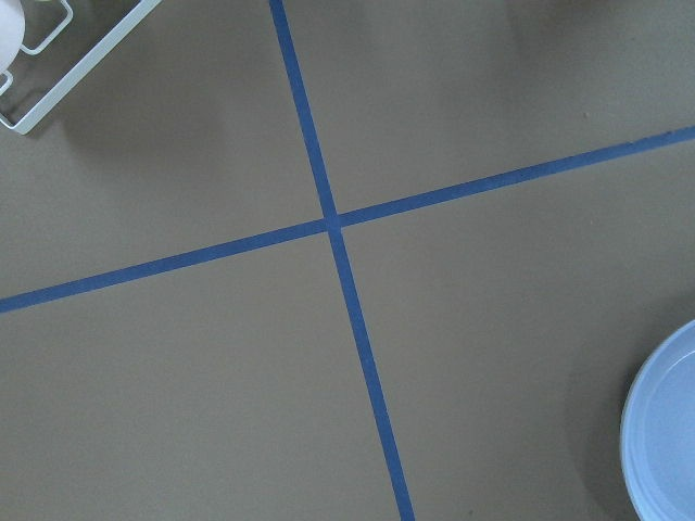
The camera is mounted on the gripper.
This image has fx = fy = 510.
For this image, determine the depth of the spot at pixel (137, 293). Reply in plain English.

Looking through the camera, the spot at pixel (137, 293) is about 362 millimetres away.

What's the distance to the spot at pixel (81, 245) from the camera position? Reply in plain English.

The depth at the spot at pixel (81, 245) is 362 millimetres.

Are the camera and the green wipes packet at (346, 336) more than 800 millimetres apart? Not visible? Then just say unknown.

unknown

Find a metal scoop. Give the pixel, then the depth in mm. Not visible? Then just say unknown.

unknown

Find the depth of the plate at (665, 433). Reply in plain English. Not visible? Then just say unknown.

Looking through the camera, the plate at (665, 433) is about 366 millimetres away.

